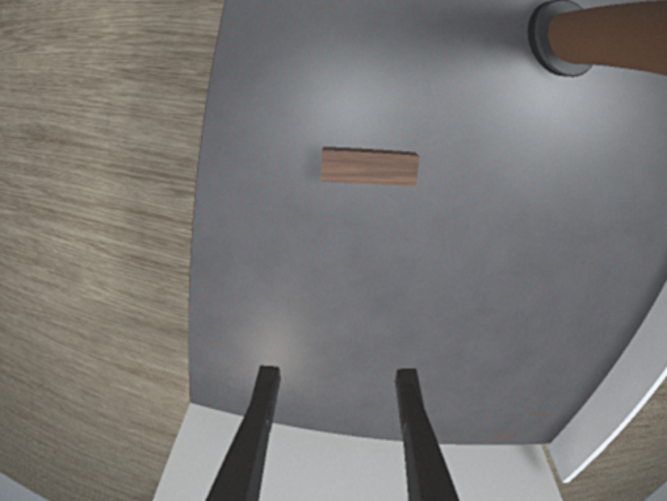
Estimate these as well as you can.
What depth does the camera see the block at pixel (369,166) at? A rough figure will do.
=> 365 millimetres
Does pixel (654,254) lie beyond 200 millimetres of the camera? Answer yes or no.
=> yes
Determine the distance from pixel (435,378) to the block at pixel (369,166). A rough figure will do.
=> 347 millimetres
Which is the far one, pixel (37,218) or pixel (422,5)?
=> pixel (37,218)
depth from camera for pixel (594,71)
A rough figure will do.
=> 323 millimetres
Which is nearer in depth, pixel (478,266) or pixel (435,378)?
=> pixel (478,266)
For the log: distance between pixel (654,254) and pixel (594,71)? A rough figure will do.
=> 314 millimetres
I want to know how far pixel (619,158) is from the camera. A rough figure will do.
=> 368 millimetres
